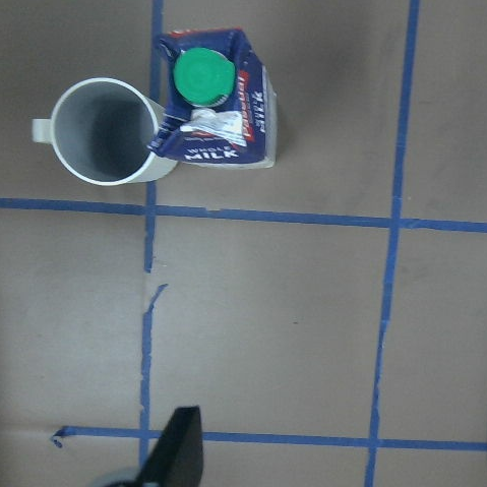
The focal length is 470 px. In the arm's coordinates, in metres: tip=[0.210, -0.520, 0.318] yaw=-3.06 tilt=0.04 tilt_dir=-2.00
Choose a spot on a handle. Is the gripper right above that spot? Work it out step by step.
Handle: at (42, 126)
Where the gripper would land: (313, 276)
Gap right in the picture: about -0.216 m
Gap up in the picture: about 0.141 m
Picture right, in the arm's axes = (cos(yaw), sin(yaw)) = (cos(-3.06), sin(-3.06)) = (-0.997, -0.082)
Picture up, in the arm's axes = (-sin(yaw), cos(yaw)) = (0.082, -0.997)
Move = gap right * picture right + gap up * picture up = -0.216 * (-0.997, -0.082) + 0.141 * (0.082, -0.997) = (0.227, -0.123) m
Target = tip + move = (0.210, -0.520) + (0.227, -0.123) = (0.437, -0.643) m
Distance to move = sqrt(0.227^2 + (-0.123)^2) = 0.258 m
Lined up (within 0.02 m)? 0.258 >= 0.02, so no
